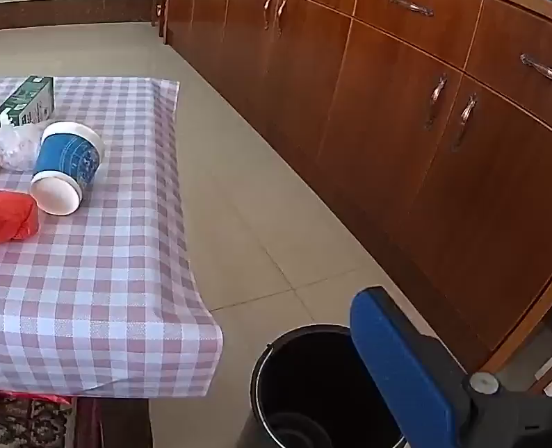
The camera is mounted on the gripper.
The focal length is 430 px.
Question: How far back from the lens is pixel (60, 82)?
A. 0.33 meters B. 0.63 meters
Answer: B.

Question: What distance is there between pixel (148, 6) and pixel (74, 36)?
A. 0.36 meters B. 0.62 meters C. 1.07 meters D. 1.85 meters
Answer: B.

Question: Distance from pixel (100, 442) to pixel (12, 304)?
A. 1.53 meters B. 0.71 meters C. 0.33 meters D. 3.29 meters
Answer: C.

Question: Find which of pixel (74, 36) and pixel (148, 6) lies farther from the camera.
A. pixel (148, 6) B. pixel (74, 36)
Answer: A.

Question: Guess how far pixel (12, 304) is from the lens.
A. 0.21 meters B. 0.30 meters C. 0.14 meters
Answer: B.

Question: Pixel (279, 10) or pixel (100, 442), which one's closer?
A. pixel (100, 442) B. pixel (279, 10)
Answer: A.

